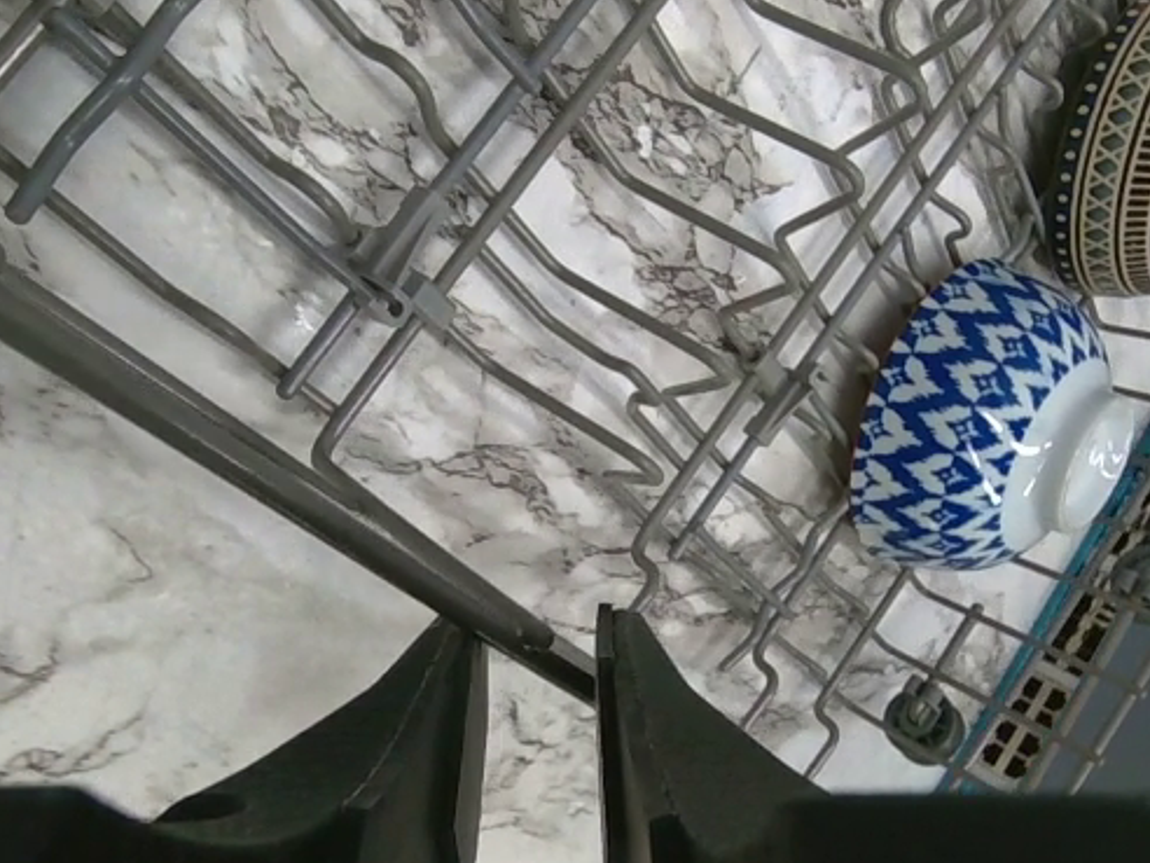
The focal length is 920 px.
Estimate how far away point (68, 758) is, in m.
0.202
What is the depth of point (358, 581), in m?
0.231
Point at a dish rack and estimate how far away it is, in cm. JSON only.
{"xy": [744, 342], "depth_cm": 28.2}
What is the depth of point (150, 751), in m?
0.214
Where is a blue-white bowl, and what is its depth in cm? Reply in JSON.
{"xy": [999, 433], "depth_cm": 28.5}
